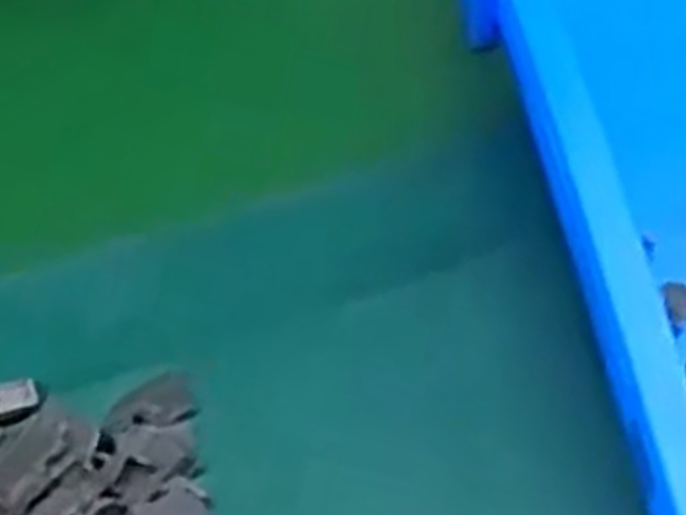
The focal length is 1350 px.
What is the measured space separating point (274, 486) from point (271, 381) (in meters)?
0.03

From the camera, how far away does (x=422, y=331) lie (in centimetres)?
38.7

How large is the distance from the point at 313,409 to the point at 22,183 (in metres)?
0.14

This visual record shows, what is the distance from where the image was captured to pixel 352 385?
0.38 metres

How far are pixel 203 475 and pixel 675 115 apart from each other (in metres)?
0.19

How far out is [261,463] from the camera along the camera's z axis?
0.36 m

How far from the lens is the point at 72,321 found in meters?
0.39

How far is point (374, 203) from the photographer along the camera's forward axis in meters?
0.41

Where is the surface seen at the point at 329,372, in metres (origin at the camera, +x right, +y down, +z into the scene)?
(-0.004, 0.033, 0.381)

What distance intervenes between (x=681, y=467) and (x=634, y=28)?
7.72 inches

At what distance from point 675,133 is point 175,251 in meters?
0.16

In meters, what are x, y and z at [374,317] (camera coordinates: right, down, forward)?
(0.009, 0.018, 0.390)

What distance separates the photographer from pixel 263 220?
1.349ft

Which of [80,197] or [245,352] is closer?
[245,352]

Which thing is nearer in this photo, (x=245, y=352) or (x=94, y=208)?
(x=245, y=352)

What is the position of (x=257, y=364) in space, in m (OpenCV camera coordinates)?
(-0.024, 0.030, 0.383)

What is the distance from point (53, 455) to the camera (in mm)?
348

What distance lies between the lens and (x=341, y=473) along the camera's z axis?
36.2cm

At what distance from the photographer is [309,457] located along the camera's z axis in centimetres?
36.6

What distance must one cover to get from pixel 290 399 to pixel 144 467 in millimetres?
46
